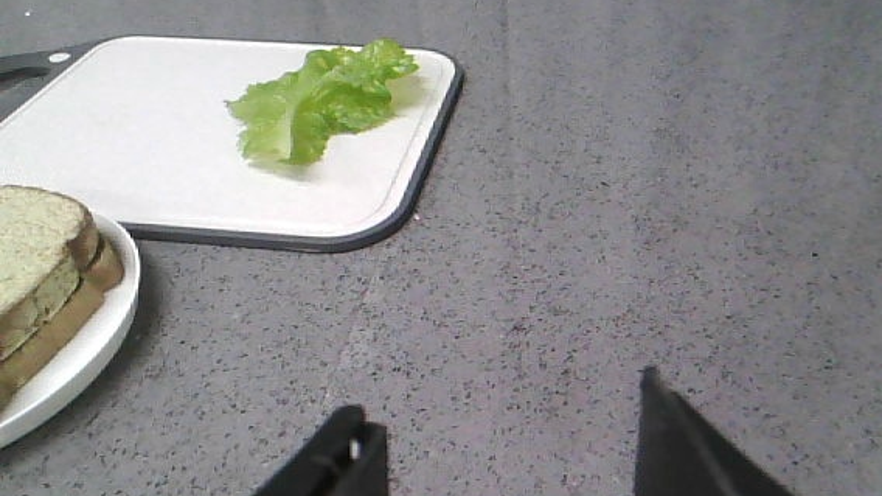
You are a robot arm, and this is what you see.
how much distance between gripper fingers and the bread @ [59, 265]
Answer in a sentence.
I estimate 329 mm.
How far does the lettuce @ [336, 94] sit from the gripper fingertips? Tell me briefly.
Around 444 mm, I'd say.
tool tip to the white plate @ [70, 372], distance please
Tell me briefly.
About 313 mm straight-line.
